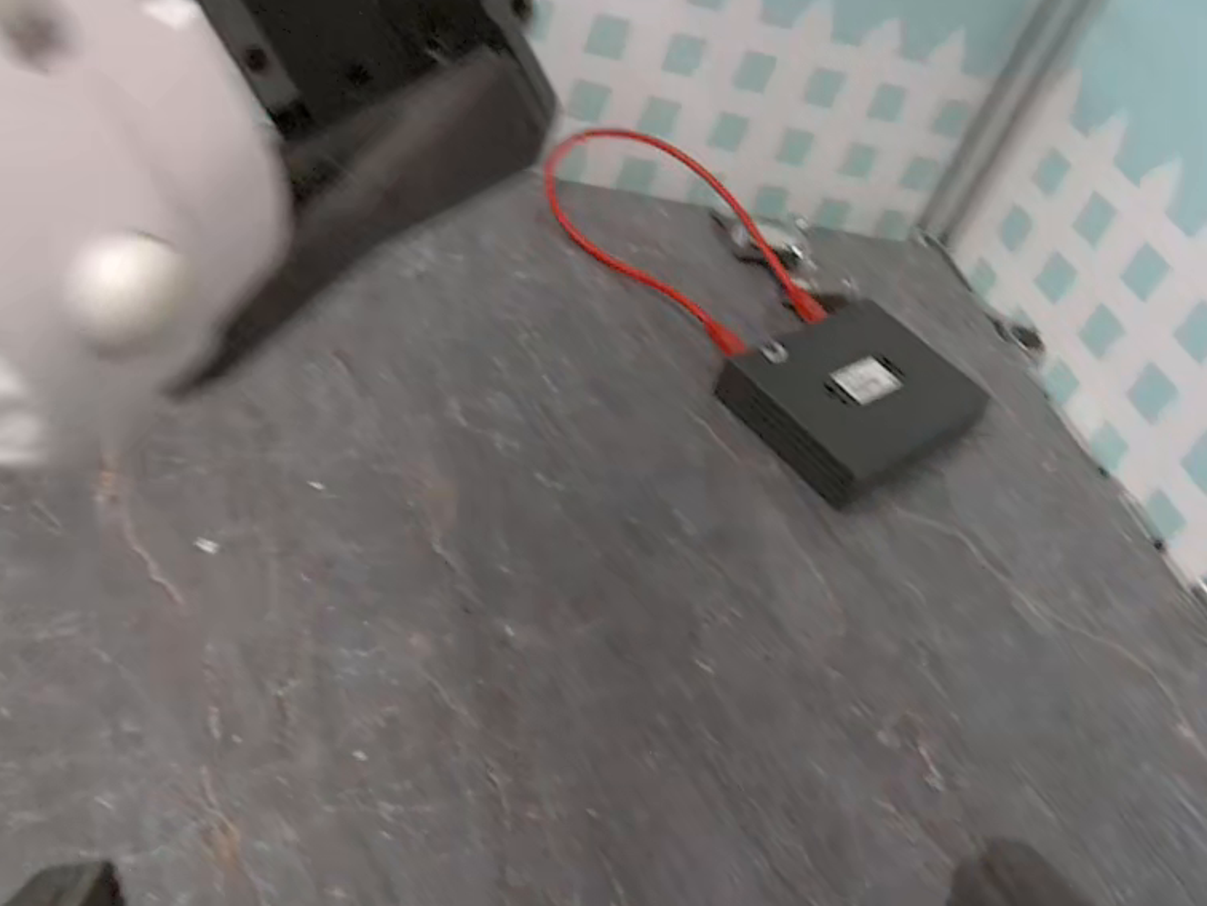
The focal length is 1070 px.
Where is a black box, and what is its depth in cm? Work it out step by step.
Position in the image: (851, 392)
Edges: (788, 334), (920, 459)
Apparent size = √((920 - 788)² + (459 - 334)²) = 182 px
True size ≈ 10.5 cm
Depth = focal length × true size / apparent size = 1070 × 10.5 / 182 = 61.7 cm
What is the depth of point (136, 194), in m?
0.115
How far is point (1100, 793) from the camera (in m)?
0.497
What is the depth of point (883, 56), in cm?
82.1
